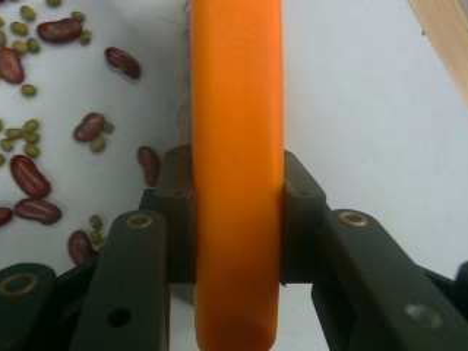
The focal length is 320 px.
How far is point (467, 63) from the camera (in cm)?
27.6
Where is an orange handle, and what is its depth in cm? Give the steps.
Pixel: (237, 110)
Endpoints: (193, 175), (282, 175)
Span in pixels = 282 - 193 = 89 px
Real span ≈ 1.9 cm
Distance = focal length × real span / span in pixels = 320 × 1.9 / 89 = 6.8 cm
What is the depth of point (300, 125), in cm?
17.2
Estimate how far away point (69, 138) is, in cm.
12.1
